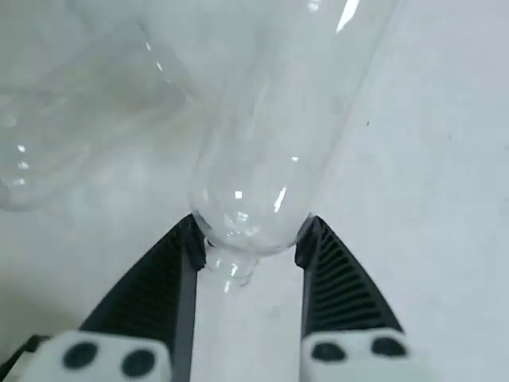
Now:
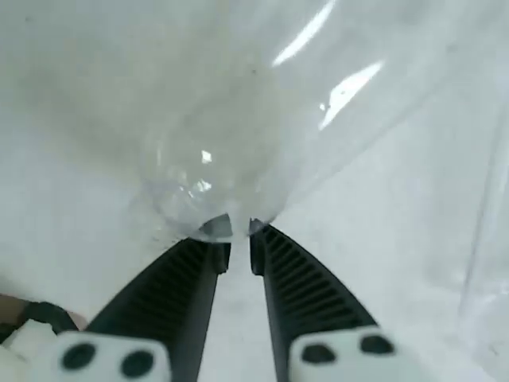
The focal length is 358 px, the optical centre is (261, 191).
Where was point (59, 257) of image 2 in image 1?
hidden
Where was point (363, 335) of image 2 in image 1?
on the gripper
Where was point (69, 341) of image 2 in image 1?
on the gripper
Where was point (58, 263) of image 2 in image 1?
hidden
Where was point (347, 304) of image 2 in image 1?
on the gripper
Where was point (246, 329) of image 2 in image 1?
[282, 338]
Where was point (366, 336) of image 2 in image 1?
on the gripper
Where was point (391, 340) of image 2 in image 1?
on the gripper
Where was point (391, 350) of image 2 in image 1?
on the gripper
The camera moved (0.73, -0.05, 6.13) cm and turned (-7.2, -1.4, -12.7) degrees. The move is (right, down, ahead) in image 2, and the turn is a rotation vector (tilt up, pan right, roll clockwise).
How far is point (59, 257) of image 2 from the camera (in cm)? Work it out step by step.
In image 1: hidden, so can't triangulate
Depth by eye ≈ 14.8 cm
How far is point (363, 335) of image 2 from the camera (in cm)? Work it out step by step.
In image 1: it moves with the camera, so can't triangulate
Depth by eye ≈ 7.8 cm
